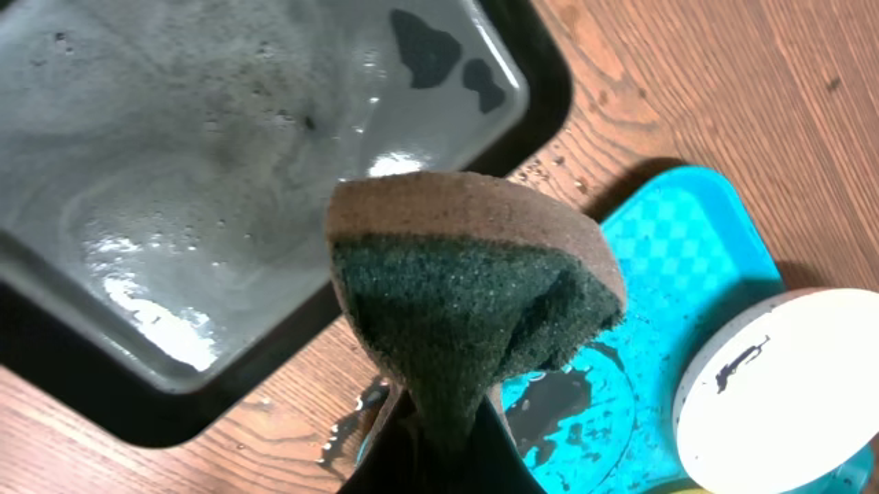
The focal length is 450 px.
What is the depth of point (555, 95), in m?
0.218
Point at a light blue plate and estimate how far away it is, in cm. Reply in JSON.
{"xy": [697, 265], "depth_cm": 30.4}
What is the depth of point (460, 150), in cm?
23.9
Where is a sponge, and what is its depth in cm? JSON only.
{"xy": [477, 281], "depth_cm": 6.9}
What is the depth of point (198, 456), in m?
0.261
